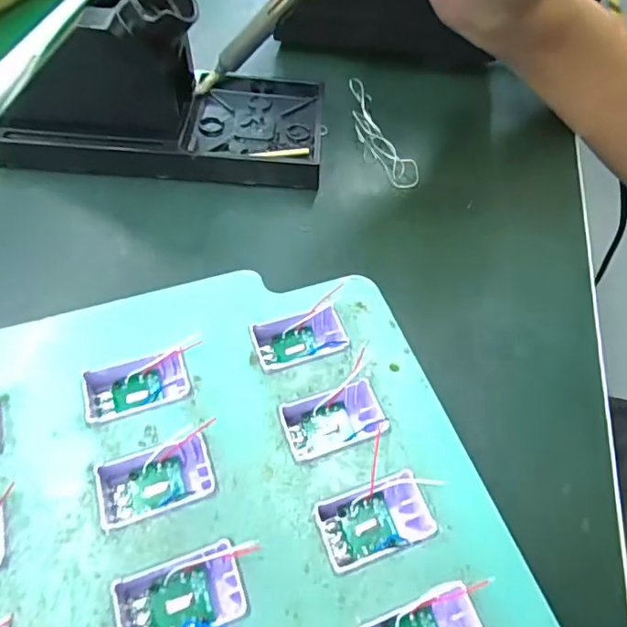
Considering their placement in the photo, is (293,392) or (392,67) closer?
(293,392)

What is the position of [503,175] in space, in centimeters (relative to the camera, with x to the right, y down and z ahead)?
(10.2, -7.4, 27.9)

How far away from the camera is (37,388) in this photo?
0.169 meters

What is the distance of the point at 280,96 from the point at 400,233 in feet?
0.360

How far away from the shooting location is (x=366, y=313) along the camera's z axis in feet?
0.628

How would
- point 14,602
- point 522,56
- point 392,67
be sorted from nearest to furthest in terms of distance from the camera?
point 14,602, point 522,56, point 392,67

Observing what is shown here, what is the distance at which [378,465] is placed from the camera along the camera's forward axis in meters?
0.160

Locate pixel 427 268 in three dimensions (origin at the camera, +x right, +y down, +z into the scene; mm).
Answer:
(55, -22, 251)

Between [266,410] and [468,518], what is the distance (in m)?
0.068

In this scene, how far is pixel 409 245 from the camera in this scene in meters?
0.260

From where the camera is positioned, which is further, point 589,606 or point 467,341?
point 467,341

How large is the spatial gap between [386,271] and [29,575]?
0.582 ft

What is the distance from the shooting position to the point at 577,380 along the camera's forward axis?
0.706 feet

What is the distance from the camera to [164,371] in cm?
18.4

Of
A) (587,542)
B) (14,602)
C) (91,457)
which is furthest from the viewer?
(587,542)

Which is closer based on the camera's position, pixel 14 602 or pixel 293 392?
pixel 14 602

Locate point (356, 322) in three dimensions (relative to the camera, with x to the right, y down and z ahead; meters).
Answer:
(0.016, 0.003, 0.190)

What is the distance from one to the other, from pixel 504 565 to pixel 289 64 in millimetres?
275

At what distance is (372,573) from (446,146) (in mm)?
227

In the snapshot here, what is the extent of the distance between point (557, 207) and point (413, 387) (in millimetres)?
150

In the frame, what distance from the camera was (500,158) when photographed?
0.954ft

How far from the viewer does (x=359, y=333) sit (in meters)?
0.187

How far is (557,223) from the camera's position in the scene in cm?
26.0
